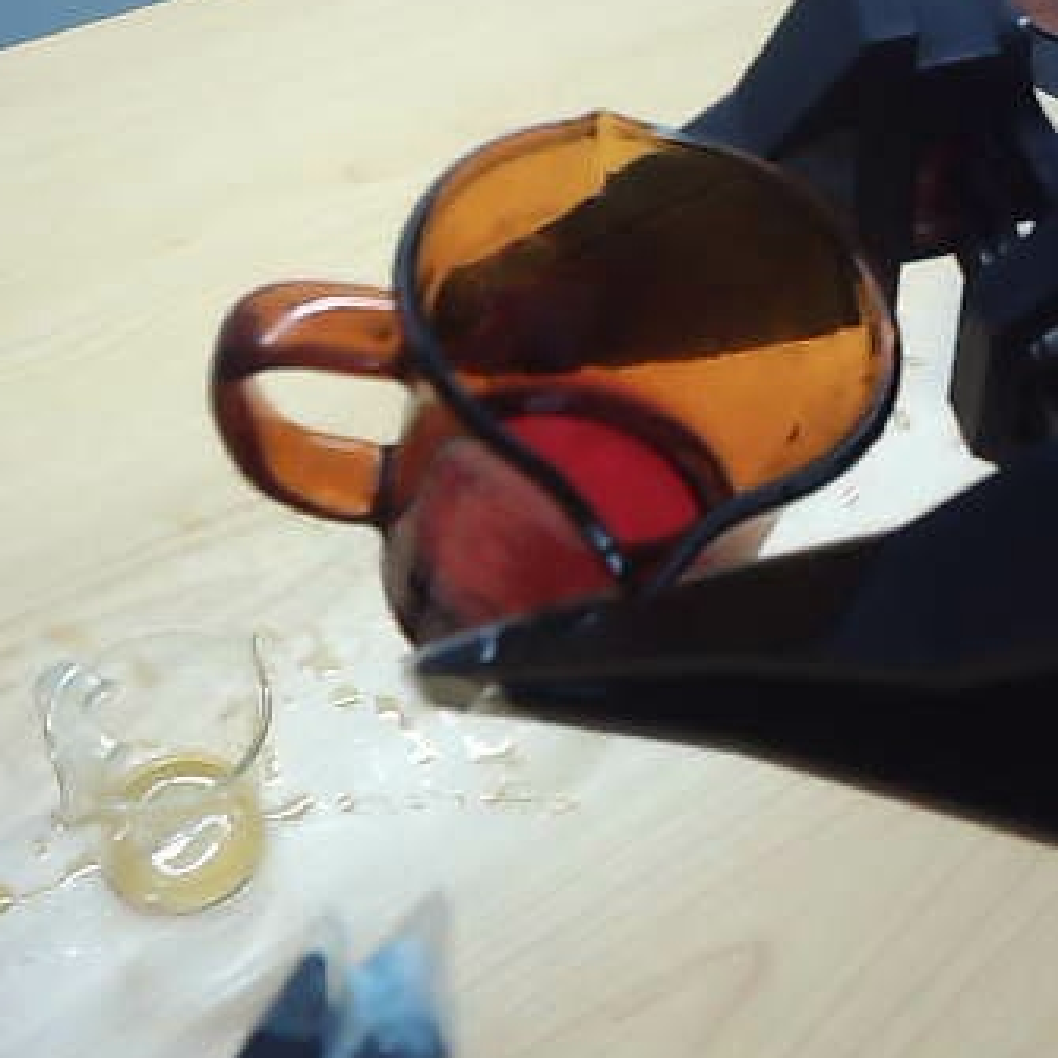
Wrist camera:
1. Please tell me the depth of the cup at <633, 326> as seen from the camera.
Around 19.1 centimetres.
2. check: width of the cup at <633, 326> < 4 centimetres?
No.
